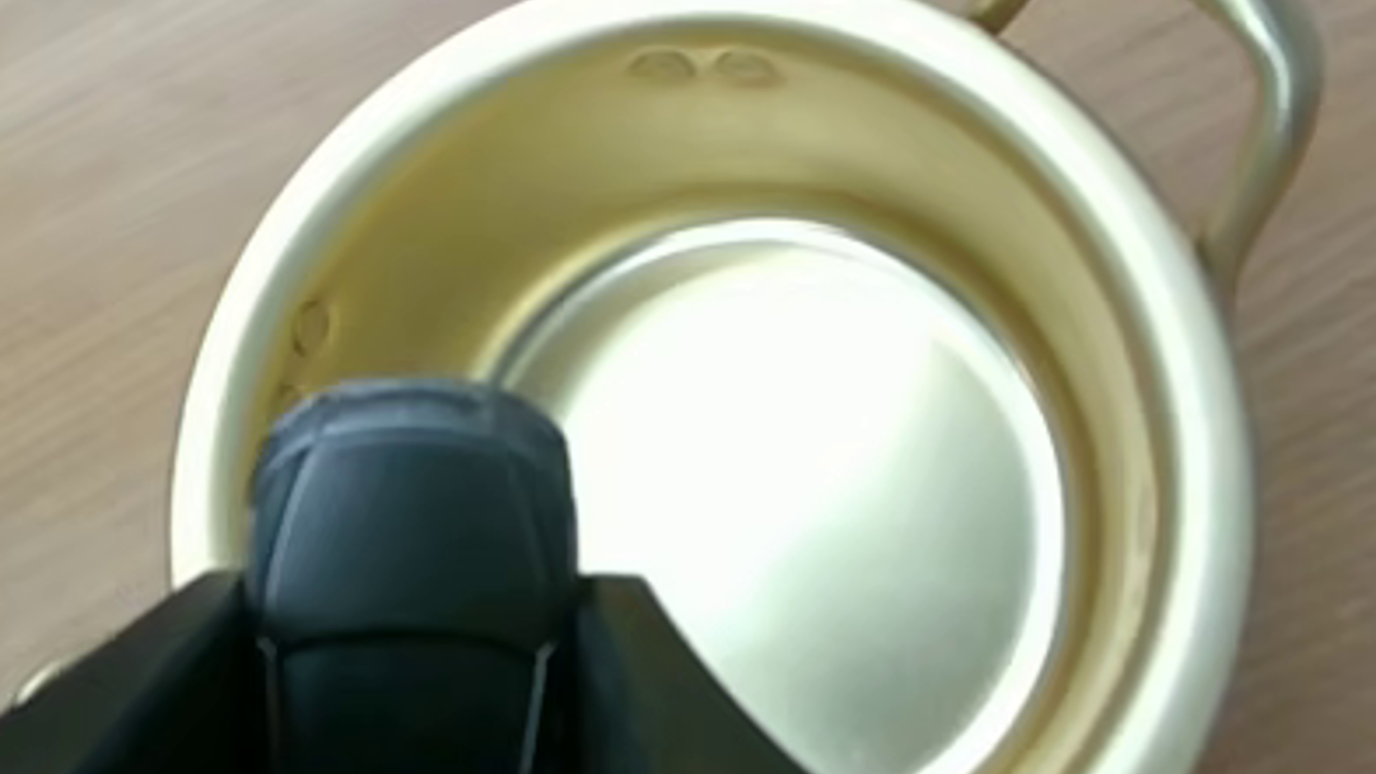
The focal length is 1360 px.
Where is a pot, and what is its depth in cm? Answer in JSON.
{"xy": [870, 334], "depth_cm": 26.8}
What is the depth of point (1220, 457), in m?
0.18
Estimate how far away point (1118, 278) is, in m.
0.19
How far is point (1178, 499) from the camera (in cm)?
17.7
